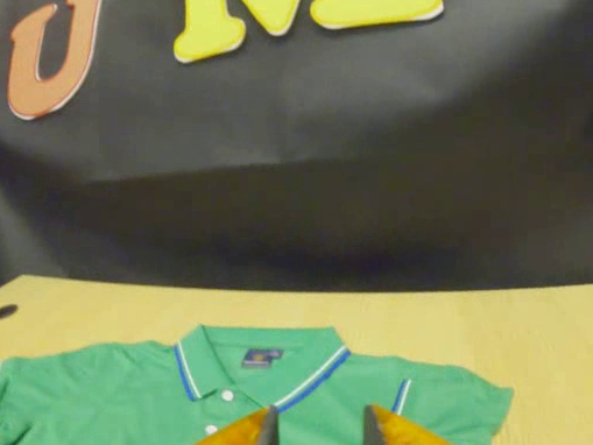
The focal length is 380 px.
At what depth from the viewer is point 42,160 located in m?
0.56

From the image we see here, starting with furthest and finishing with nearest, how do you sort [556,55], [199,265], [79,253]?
[79,253] → [199,265] → [556,55]

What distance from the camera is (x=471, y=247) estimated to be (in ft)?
1.38

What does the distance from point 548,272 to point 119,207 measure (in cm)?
62.8

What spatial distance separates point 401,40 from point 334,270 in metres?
0.34

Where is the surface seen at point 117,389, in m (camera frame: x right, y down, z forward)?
(-0.181, 0.180, 0.302)

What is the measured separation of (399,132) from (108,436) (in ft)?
1.46

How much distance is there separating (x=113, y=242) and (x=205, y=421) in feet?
1.41

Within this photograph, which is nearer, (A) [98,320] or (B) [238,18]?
(B) [238,18]

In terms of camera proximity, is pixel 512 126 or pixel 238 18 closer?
pixel 512 126

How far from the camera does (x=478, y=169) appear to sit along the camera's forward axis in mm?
378

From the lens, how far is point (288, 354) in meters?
0.34

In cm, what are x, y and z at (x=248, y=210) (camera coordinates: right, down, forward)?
(-6.3, -1.9, 48.6)

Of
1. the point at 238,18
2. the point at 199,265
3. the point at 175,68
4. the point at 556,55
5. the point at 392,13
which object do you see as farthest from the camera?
the point at 199,265

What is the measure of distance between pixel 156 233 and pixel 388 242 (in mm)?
344

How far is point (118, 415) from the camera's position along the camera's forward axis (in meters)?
0.27

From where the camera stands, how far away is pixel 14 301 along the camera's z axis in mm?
548

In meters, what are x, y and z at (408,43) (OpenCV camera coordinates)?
(0.117, -0.225, 0.353)

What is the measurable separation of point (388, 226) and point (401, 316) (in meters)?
0.12

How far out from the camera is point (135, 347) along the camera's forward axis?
14.73 inches

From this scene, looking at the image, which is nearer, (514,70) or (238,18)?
(514,70)

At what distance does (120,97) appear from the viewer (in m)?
0.49

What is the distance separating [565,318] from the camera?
1.054 ft
